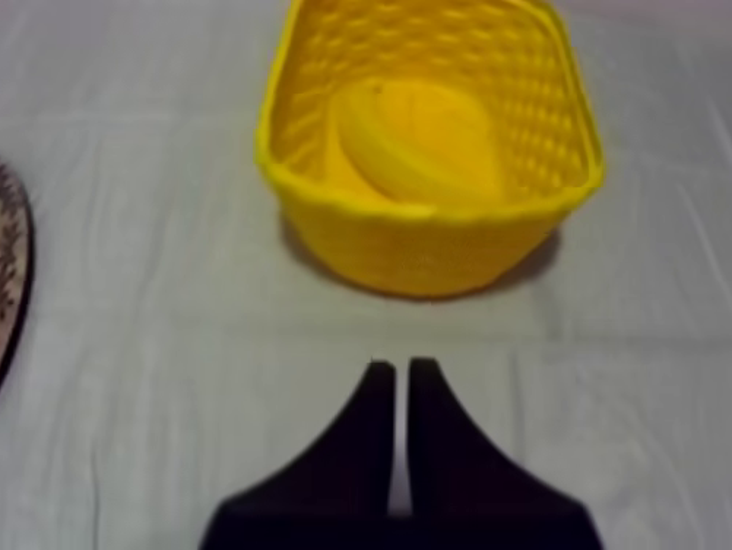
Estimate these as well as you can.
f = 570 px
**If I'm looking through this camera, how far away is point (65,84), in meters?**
I'd say 0.430 m.

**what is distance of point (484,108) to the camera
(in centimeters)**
The camera is 41.7 cm from point (484,108).

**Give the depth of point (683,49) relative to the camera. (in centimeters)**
50.2 cm or so.

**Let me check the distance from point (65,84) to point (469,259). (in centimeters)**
Estimated: 38.5 cm.

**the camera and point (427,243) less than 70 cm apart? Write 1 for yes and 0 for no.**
1

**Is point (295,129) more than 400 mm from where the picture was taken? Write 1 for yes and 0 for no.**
0

